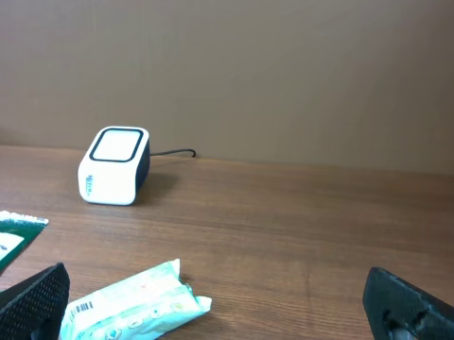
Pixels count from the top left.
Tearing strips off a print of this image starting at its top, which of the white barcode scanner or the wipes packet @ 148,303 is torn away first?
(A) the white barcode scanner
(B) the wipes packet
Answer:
A
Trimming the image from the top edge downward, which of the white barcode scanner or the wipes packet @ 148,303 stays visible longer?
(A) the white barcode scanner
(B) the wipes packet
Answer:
B
